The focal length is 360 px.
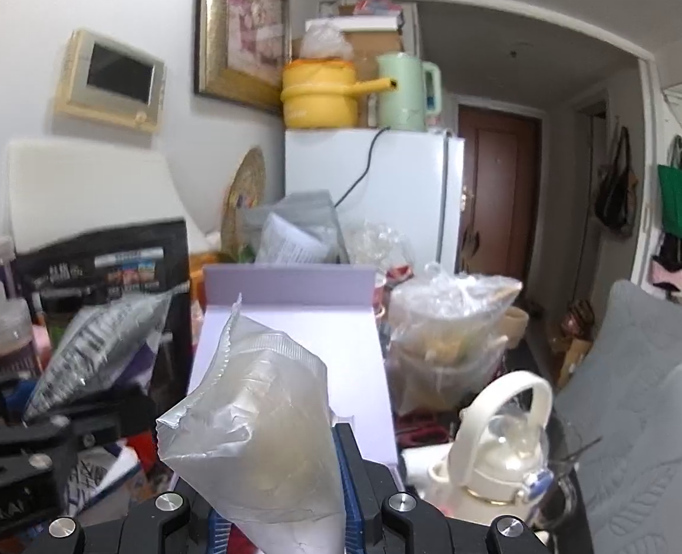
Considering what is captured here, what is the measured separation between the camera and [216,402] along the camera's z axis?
7.6 centimetres

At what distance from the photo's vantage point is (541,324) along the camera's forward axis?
9.460 feet

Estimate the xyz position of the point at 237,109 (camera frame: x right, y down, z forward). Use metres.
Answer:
(-0.257, -0.460, 0.879)

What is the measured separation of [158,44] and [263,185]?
403 mm

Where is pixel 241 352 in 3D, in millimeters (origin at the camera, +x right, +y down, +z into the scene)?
(-27, 20, 94)

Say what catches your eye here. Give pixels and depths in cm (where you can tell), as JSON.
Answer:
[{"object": "clear plastic bag", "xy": [258, 441]}, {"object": "white kettle-shaped bottle", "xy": [500, 453], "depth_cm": 21.9}]

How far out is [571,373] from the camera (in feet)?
5.831

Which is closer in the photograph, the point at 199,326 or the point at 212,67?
the point at 199,326

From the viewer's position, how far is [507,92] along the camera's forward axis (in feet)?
9.380

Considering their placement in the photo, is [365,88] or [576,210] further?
[576,210]

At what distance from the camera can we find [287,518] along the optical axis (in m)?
0.069

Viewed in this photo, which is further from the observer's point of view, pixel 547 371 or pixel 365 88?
pixel 547 371

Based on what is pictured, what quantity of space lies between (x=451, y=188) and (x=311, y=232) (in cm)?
52.9

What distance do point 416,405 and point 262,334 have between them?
434 millimetres

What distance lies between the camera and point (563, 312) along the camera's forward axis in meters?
2.770

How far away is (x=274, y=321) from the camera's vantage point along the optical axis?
0.445 metres

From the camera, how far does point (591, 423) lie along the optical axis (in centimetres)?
60.9

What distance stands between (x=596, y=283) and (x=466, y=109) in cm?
222.5
